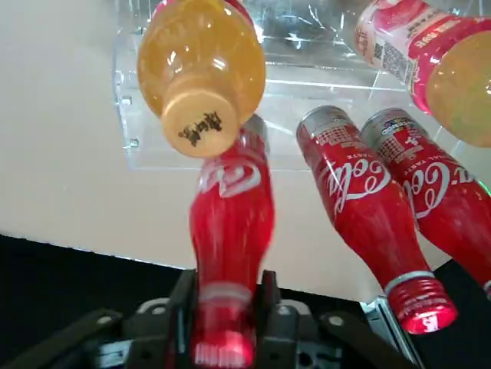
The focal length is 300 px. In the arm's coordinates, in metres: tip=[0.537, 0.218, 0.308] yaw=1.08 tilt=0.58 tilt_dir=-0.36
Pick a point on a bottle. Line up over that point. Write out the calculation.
Bottle: pixel (202, 69)
Where the gripper would land: (222, 75)
Error right in the picture ~ -0.005 m
Error up in the picture ~ 0.101 m
Picture right, in the arm's axes = (cos(yaw), sin(yaw)) = (cos(1.08), sin(1.08)) = (0.471, 0.882)
Picture up, in the arm's axes = (-sin(yaw), cos(yaw)) = (-0.882, 0.471)
Move = error right * picture right + error up * picture up = -0.005 * (0.471, 0.882) + 0.101 * (-0.882, 0.471) = (-0.091, 0.043) m
Goal = tip + move = (0.537, 0.218) + (-0.091, 0.043) = (0.446, 0.261) m
Distance to move = sqrt((-0.091)**2 + 0.043**2) = 0.101 m
Lined up before the move (within 0.02 m)? 0.101 >= 0.02, so no
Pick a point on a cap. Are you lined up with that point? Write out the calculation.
Cap: pixel (200, 115)
Where the gripper would land: (222, 75)
Error right in the picture ~ -0.006 m
Error up in the picture ~ 0.090 m (measured in the arm's xy plane; from this camera angle, the point appears below the landing spot)
Picture right, in the arm's axes = (cos(yaw), sin(yaw)) = (cos(1.08), sin(1.08)) = (0.471, 0.882)
Picture up, in the arm's axes = (-sin(yaw), cos(yaw)) = (-0.882, 0.471)
Move = error right * picture right + error up * picture up = -0.006 * (0.471, 0.882) + 0.090 * (-0.882, 0.471) = (-0.082, 0.037) m
Goal = tip + move = (0.537, 0.218) + (-0.082, 0.037) = (0.455, 0.255) m
Distance to move = sqrt((-0.082)**2 + 0.037**2) = 0.090 m
Lined up (within 0.02 m)? 0.090 >= 0.02, so no
